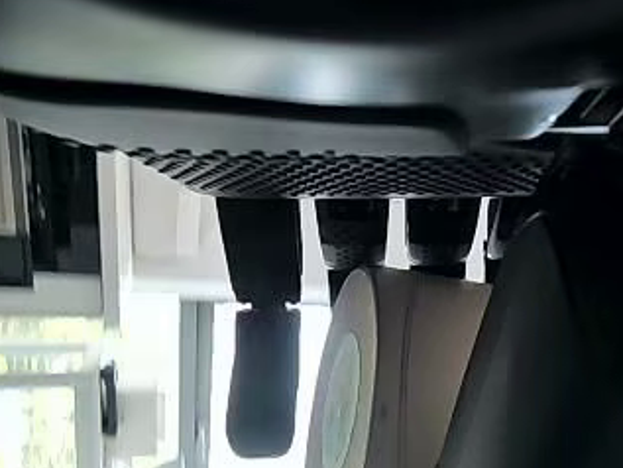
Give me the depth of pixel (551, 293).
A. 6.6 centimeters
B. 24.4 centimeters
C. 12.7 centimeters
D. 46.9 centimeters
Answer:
A. 6.6 centimeters
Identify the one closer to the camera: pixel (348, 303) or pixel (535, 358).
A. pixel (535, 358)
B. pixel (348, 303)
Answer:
A. pixel (535, 358)
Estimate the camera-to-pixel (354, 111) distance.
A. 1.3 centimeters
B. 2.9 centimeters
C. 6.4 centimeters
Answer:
C. 6.4 centimeters
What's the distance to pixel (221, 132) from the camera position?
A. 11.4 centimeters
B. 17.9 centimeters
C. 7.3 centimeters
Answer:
C. 7.3 centimeters
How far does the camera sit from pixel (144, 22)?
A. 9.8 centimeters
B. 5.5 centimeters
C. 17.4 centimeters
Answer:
B. 5.5 centimeters
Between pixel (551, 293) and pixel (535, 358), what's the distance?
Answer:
0.8 centimeters
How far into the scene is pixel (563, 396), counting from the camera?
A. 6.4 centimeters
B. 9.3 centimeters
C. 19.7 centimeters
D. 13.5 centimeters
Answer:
A. 6.4 centimeters
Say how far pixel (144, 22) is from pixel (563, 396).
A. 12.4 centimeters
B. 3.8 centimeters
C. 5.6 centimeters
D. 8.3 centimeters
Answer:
C. 5.6 centimeters
